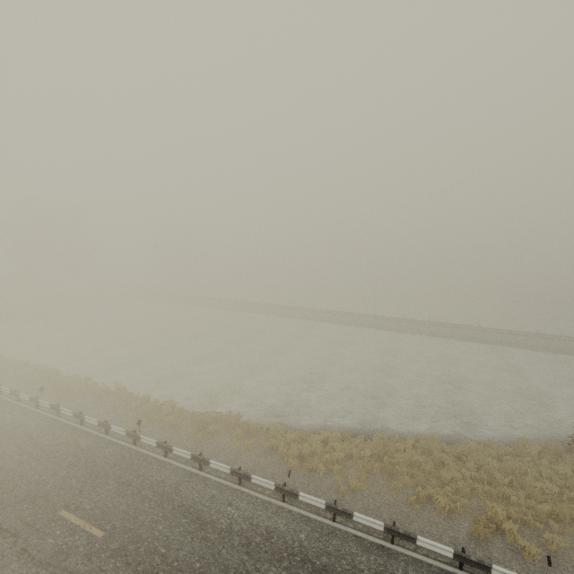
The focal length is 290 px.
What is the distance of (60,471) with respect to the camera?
1234 cm

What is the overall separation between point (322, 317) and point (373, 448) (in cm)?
2726

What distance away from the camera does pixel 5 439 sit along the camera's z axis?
14227 millimetres

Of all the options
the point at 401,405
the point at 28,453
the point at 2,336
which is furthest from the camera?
the point at 2,336

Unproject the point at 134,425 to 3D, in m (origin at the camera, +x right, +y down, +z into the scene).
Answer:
(-8.53, 7.73, 16.02)

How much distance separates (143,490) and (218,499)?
3.07 m

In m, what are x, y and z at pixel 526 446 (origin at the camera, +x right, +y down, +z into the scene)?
(12.13, 8.05, 14.51)

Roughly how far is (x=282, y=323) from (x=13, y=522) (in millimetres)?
32849

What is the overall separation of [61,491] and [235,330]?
1037 inches

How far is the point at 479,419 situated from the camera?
18.0 m

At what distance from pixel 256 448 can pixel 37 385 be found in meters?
17.3

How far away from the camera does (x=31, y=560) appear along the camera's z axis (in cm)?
884

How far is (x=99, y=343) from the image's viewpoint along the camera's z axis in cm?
3070

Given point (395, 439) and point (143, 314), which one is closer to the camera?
point (395, 439)

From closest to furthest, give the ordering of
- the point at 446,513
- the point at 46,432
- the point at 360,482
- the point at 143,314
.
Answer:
the point at 446,513 < the point at 360,482 < the point at 46,432 < the point at 143,314

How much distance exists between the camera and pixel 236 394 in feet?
68.0

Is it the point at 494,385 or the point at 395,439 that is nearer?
the point at 395,439

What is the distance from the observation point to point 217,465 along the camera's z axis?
1207 centimetres

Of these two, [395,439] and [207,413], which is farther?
[207,413]
